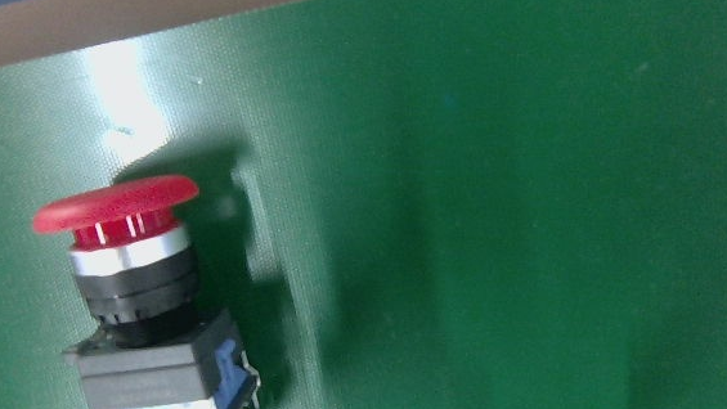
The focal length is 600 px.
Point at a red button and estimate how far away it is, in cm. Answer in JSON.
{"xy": [115, 215], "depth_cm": 13.9}
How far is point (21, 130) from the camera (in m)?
0.165
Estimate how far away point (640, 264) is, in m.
0.153
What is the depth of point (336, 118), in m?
0.154
